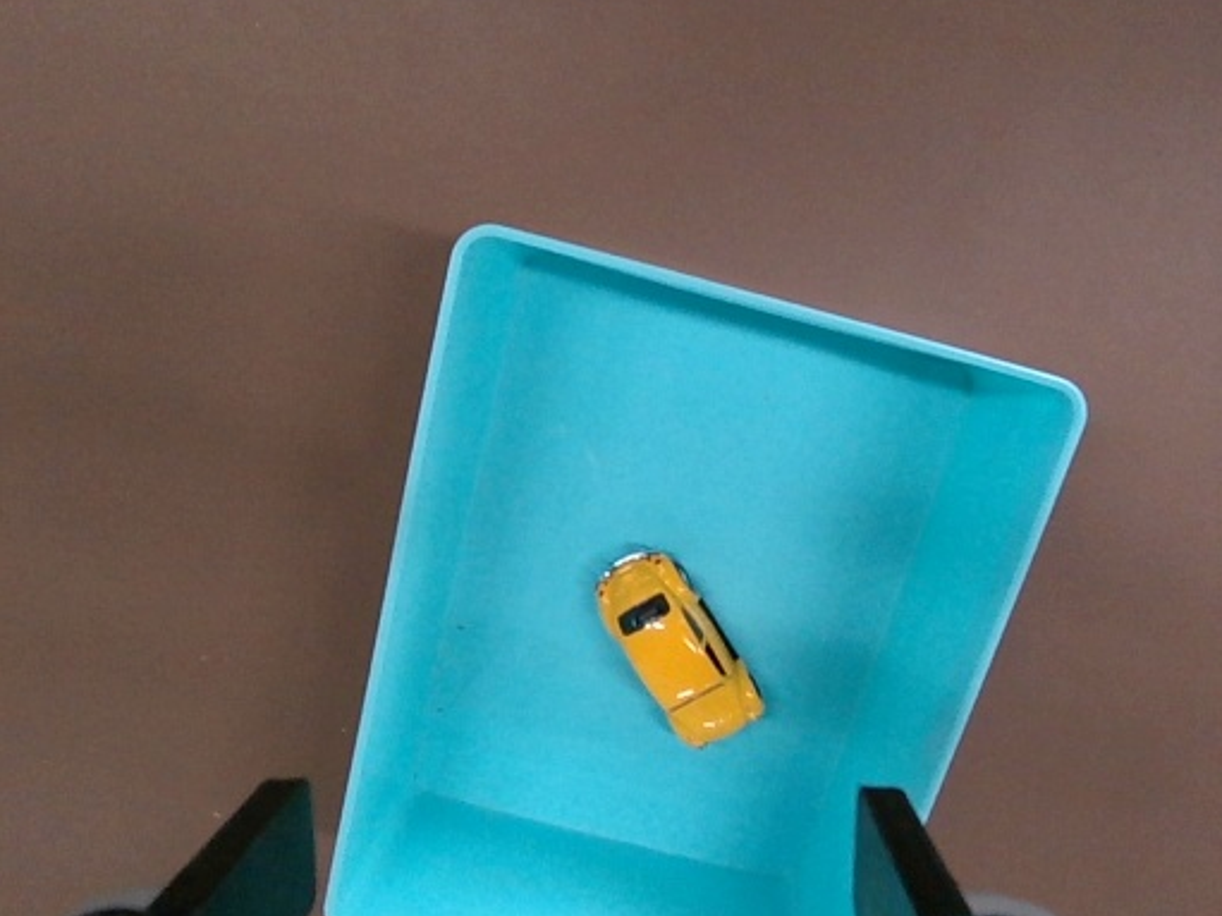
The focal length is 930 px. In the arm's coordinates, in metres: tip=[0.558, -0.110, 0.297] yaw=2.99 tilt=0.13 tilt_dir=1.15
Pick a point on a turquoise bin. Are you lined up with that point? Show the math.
Turquoise bin: at (852, 479)
Where the gripper would land: (646, 446)
Error right in the picture ≈ 0.100 m
Error up in the picture ≈ -0.017 m
Picture right, in the arm's axes = (cos(yaw), sin(yaw)) = (cos(2.99), sin(2.99)) = (-0.989, 0.151)
Picture up, in the arm's axes = (-sin(yaw), cos(yaw)) = (-0.151, -0.989)
Move = error right × picture right + error up × picture up = 0.100 × (-0.989, 0.151) + (-0.017) × (-0.151, -0.989) = (-0.096, 0.032) m
Goal = tip + move = (0.558, -0.110) + (-0.096, 0.032) = (0.462, -0.078) m
Length of the move = √((-0.096)² + 0.032²) = 0.101 m
Lined up (within 0.02 m)? 0.101 ≥ 0.02, so no
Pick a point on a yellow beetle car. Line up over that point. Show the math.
Yellow beetle car: at (677, 646)
Where the gripper would land: (646, 446)
Error right in the picture ≈ 0.015 m
Error up in the picture ≈ -0.091 m
Picture right, in the arm's axes = (cos(yaw), sin(yaw)) = (cos(2.99), sin(2.99)) = (-0.989, 0.151)
Picture up, in the arm's axes = (-sin(yaw), cos(yaw)) = (-0.151, -0.989)
Move = error right × picture right + error up × picture up = 0.015 × (-0.989, 0.151) + (-0.091) × (-0.151, -0.989) = (-0.001, 0.092) m
Goal = tip + move = (0.558, -0.110) + (-0.001, 0.092) = (0.557, -0.018) m
Length of the move = √((-0.001)² + 0.092²) = 0.092 m
Lined up before the move (within 0.02 m)? 0.092 ≥ 0.02, so no
